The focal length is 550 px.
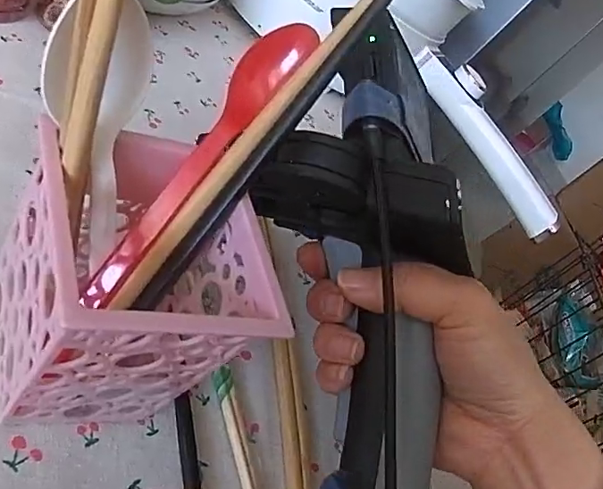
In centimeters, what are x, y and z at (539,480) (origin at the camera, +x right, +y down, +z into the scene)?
(10.6, 8.9, 20.0)

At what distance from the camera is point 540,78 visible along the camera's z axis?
99.1cm

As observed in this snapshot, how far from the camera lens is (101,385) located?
179mm

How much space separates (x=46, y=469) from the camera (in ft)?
0.610

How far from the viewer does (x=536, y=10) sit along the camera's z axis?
2.099ft

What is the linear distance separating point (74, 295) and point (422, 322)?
0.469ft

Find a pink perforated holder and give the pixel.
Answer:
(121,343)

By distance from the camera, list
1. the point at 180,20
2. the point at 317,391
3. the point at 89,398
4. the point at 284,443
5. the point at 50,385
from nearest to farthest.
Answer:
the point at 50,385 → the point at 89,398 → the point at 284,443 → the point at 317,391 → the point at 180,20

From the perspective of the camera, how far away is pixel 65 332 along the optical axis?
13.4 cm

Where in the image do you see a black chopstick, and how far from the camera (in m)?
(330, 64), 0.179 m

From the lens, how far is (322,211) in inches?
8.99

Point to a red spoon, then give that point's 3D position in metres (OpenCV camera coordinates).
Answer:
(237, 120), at (-0.019, -0.040, 0.176)

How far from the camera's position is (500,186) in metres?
0.522

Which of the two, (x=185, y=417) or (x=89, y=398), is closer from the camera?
(x=89, y=398)

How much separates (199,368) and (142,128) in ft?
0.658

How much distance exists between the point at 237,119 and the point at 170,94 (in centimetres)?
22.4

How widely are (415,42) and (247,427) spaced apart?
39.5cm

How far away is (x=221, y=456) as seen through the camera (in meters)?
0.246

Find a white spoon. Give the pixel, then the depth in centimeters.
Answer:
(126,70), 15.9 centimeters

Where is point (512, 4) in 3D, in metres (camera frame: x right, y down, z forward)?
(0.285, -0.300, 0.613)

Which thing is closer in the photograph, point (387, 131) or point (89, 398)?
point (89, 398)
